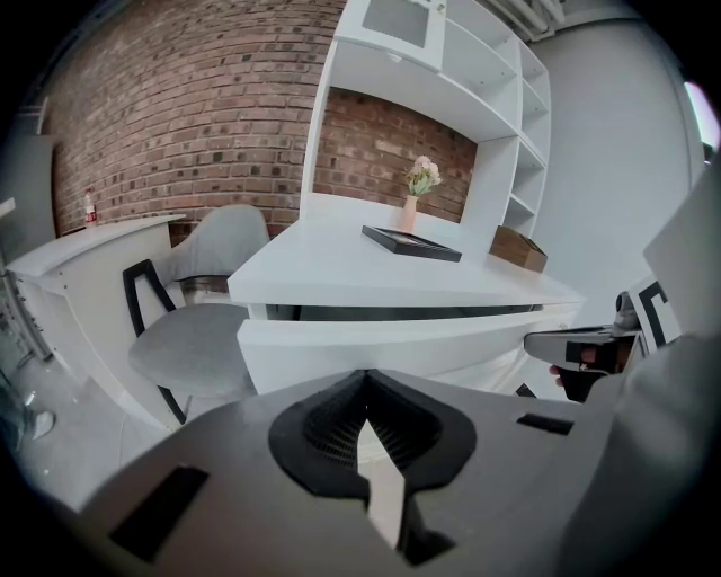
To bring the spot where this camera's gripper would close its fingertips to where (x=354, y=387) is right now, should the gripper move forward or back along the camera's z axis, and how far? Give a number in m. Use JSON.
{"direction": "back", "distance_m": 0.020}

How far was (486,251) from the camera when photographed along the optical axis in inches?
23.66

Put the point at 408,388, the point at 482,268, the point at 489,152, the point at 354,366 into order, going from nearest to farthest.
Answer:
the point at 408,388 < the point at 354,366 < the point at 482,268 < the point at 489,152

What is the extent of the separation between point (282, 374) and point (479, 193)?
3.008ft

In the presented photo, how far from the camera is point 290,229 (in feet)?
0.84

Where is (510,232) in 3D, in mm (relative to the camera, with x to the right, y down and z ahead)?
(538, -196, 484)

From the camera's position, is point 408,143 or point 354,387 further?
point 408,143

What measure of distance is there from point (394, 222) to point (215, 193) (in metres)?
0.77

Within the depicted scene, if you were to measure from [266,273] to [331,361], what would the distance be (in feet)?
0.23

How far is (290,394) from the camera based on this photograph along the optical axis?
0.07 meters

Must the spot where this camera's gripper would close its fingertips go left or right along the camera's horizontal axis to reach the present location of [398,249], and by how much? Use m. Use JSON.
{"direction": "right", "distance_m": 0.036}

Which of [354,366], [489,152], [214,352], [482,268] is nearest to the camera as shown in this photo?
[354,366]

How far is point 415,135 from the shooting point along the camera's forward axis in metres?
0.59

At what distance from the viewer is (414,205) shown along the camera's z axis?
23.94 inches

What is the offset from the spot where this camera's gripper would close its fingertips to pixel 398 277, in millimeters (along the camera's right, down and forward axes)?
(20, -60, 20)

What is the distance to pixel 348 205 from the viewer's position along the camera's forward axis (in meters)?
0.61

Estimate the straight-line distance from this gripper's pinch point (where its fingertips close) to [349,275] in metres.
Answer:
0.06

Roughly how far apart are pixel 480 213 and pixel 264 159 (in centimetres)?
92.7

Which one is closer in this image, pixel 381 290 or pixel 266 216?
pixel 381 290

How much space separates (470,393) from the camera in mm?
65

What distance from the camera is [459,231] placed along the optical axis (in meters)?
0.76

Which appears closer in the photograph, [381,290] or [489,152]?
[381,290]

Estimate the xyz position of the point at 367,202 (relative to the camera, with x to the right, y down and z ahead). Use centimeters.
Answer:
(2.3, -32.9, 62.0)

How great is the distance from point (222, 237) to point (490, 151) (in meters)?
1.16

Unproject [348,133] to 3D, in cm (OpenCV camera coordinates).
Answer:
(-5.3, -61.3, 54.3)

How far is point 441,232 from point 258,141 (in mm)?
876

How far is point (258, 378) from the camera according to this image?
9.6cm
